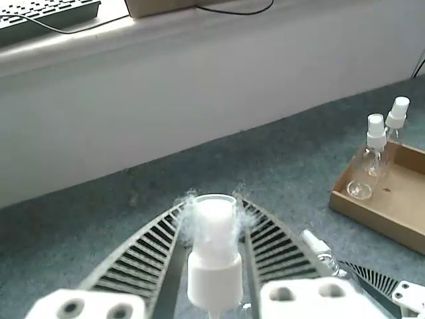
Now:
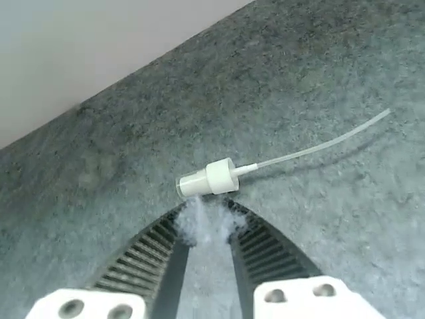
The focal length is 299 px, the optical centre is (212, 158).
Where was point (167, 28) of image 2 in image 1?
[179, 141]
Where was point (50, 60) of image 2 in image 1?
[122, 146]
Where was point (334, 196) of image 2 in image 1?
hidden
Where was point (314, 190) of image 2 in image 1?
hidden
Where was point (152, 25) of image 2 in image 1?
[173, 138]
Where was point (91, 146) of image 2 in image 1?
[133, 189]
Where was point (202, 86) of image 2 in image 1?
[193, 169]
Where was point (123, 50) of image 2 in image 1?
[157, 147]
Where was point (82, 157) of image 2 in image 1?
[128, 193]
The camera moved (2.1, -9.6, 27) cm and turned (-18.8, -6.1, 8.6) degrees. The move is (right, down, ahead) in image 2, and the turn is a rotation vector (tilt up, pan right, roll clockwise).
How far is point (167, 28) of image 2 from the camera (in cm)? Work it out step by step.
Same point in image 1: (179, 141)
Lens distortion: small
Without the rotation = (179, 141) rotated by (18.8, 6.1, -8.6) degrees = (200, 41)
Disparity in x = 200 - 167 = 33 px
Pixels from centre = 200 - 212 = -12 px
Depth = (focal length · move right - pixels from centre · move ahead) / disparity = (299 · 2.1 - (-12) · 27) / 33 = (627.9 - (-324)) / 33 = 951.9 / 33 = 28.8 cm
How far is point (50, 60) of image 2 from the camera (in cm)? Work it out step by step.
Same point in image 1: (122, 146)
Lens distortion: small
Without the rotation = (122, 146) rotated by (18.8, 6.1, -8.6) degrees = (143, 57)
Disparity in x = 143 - 50 = 93 px
Pixels from centre = 143 - 212 = -69 px
Depth = (focal length · move right - pixels from centre · move ahead) / disparity = (299 · 2.1 - (-69) · 27) / 93 = (627.9 - (-1863)) / 93 = 2490.9 / 93 = 26.8 cm
